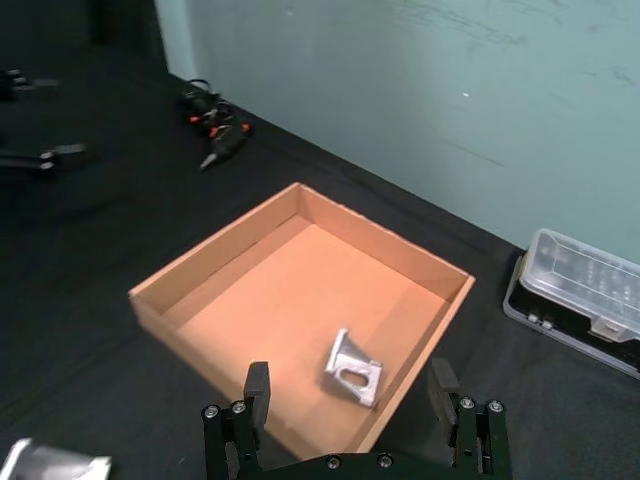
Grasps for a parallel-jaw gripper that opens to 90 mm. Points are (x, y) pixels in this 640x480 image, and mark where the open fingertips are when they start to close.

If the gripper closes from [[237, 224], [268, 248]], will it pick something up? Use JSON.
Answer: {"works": true}

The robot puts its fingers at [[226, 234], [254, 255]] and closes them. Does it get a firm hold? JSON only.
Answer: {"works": true}

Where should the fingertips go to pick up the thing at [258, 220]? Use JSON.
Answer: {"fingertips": [[215, 408], [244, 382]]}

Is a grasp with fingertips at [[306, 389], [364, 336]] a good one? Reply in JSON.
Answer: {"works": true}

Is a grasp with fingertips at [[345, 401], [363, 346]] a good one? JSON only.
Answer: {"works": true}

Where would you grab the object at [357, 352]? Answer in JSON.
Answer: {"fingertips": [[329, 399], [361, 341]]}

